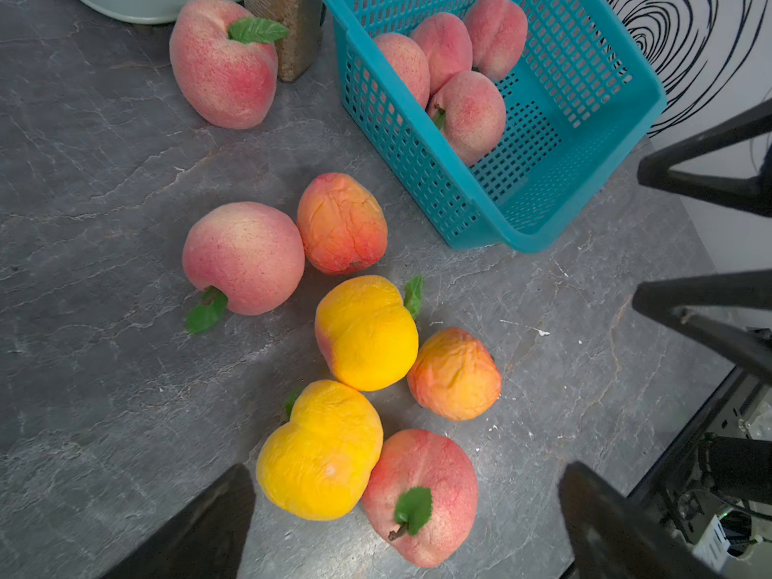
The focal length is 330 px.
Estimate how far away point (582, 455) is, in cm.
34.4
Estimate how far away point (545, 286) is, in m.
0.383
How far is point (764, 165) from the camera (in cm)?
17.8
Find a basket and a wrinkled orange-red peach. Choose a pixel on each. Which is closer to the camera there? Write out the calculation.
Basket: pixel (584, 95), depth ≈ 43.4 cm
Wrinkled orange-red peach: pixel (455, 379), depth ≈ 24.0 cm
Compare the depths: 24.0 < 43.4
Closer to the camera: wrinkled orange-red peach
